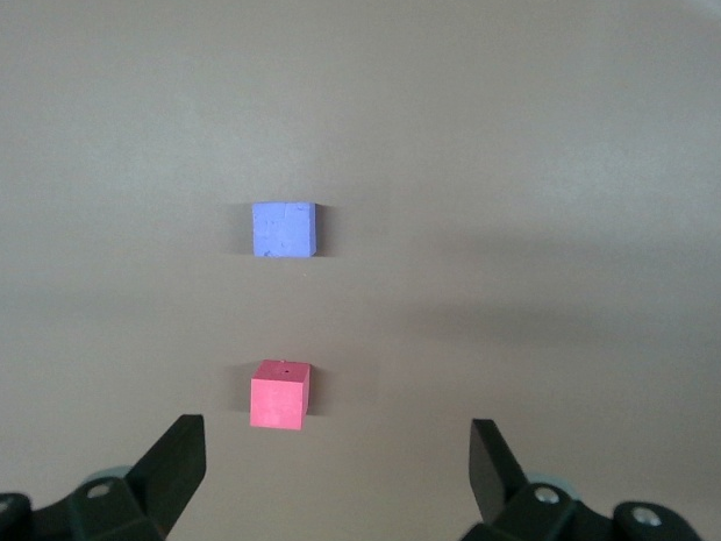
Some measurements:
Which is closest to the camera between the point at x=337, y=42 and the point at x=228, y=495?

The closer one is the point at x=337, y=42.

depth of the point at x=40, y=193

I'd estimate 547 millimeters.

The point at x=345, y=353 is how far from the point at x=228, y=495?

About 257 millimeters.

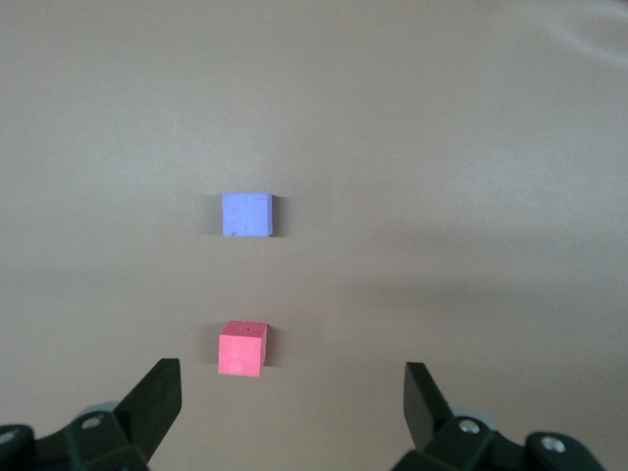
depth of the point at x=479, y=104

I'd estimate 561 millimeters.

The point at x=311, y=119 is how far from the point at x=479, y=104?

About 250 millimeters.

